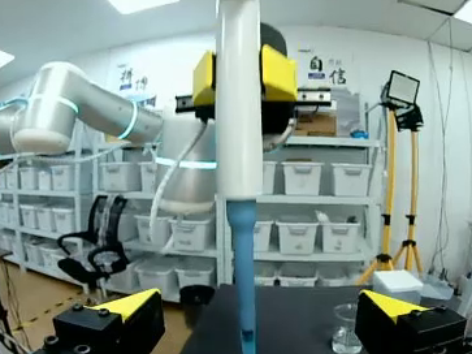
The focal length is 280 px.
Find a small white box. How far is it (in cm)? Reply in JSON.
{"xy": [301, 173], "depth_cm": 191.0}
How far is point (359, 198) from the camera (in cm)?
187.5
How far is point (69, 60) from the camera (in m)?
2.615
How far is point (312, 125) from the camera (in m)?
2.112
